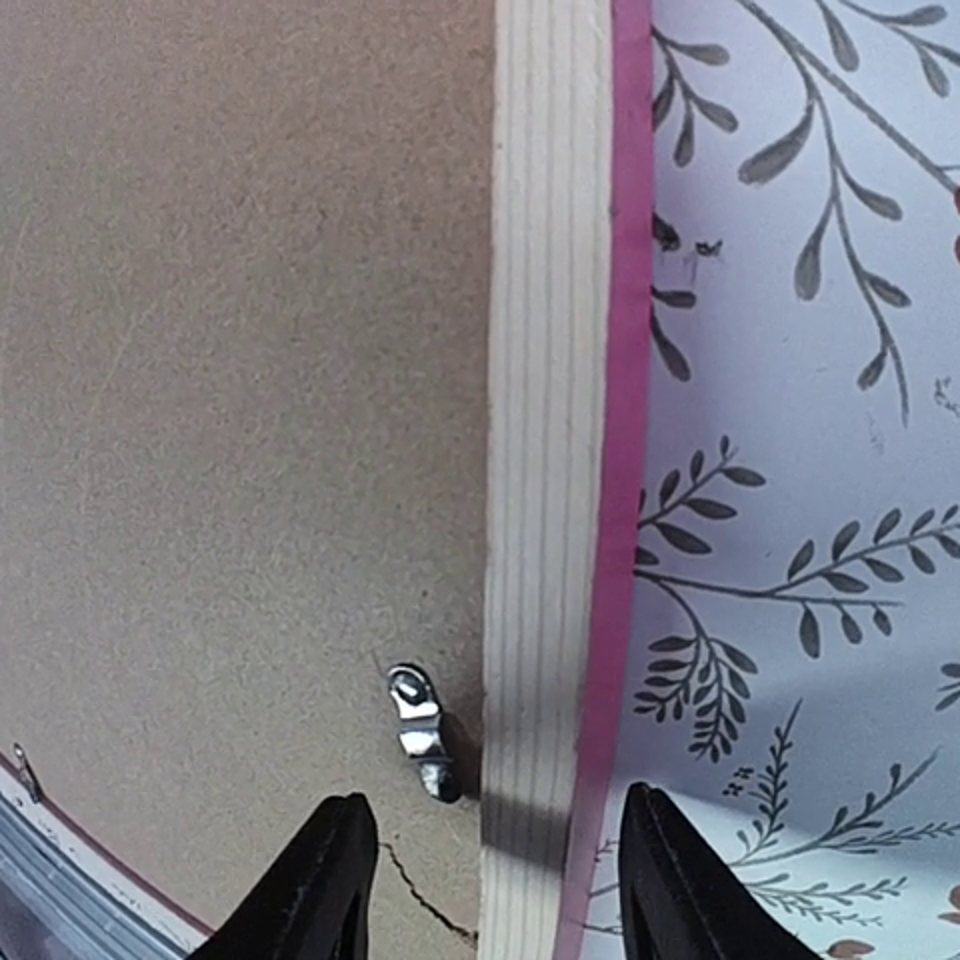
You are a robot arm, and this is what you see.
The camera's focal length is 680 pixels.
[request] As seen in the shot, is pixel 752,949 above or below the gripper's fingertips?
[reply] below
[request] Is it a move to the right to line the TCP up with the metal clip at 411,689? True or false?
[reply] false
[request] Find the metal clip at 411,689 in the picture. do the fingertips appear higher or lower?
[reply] lower
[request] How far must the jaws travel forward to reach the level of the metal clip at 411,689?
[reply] 23 mm
